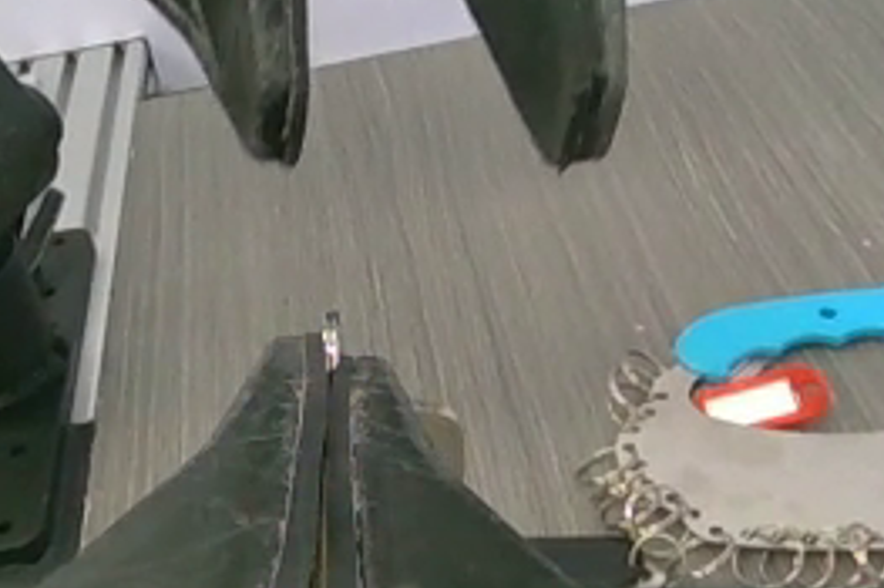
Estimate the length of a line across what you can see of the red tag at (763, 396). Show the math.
Real span ≈ 4.5 cm
Edges: (694, 396), (828, 396)
Apparent span = 828 − 694 = 134 px
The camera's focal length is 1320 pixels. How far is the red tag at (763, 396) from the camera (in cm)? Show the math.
Depth = focal length × real span ÷ apparent span = 1320 × 4.5 ÷ 134 = 44.3 cm
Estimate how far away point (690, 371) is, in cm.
47.6
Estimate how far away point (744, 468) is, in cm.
43.5
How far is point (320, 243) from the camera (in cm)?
59.2
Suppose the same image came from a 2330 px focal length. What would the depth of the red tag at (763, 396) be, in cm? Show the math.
Depth = focal length × real span ÷ apparent span = 2330 × 4.5 ÷ 134 = 78.2 cm
